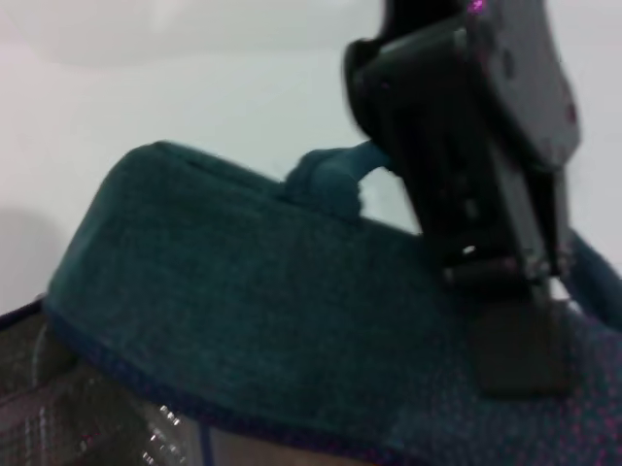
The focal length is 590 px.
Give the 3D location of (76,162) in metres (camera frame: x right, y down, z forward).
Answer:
(-0.151, -0.045, 0.372)

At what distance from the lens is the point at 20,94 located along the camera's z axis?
0.392 metres

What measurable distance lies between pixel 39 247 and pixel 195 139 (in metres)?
0.121

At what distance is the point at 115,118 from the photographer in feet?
1.295

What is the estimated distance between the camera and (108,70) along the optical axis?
1.363 ft

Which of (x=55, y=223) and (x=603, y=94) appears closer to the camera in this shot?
(x=55, y=223)

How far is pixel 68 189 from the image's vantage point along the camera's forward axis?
361 millimetres

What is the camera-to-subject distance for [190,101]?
41.5cm

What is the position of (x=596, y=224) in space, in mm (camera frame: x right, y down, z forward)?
(201, -7, 428)

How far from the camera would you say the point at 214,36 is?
1.487ft

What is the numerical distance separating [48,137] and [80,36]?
0.094m

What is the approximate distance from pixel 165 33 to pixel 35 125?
0.123m

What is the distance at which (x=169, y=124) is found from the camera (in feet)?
1.313

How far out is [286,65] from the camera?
1.486 feet

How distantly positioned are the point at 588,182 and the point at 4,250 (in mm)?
401
